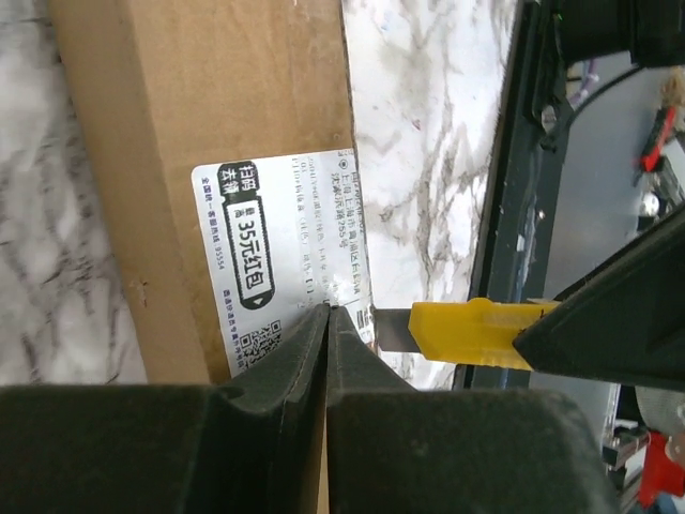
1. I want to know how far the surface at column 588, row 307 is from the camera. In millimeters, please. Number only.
122
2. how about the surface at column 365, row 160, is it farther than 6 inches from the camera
Yes
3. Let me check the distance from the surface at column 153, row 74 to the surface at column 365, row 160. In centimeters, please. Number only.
17.1
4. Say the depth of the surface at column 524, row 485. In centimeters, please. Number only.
2.9
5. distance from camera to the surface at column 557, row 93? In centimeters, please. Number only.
42.1
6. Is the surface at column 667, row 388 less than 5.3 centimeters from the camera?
No
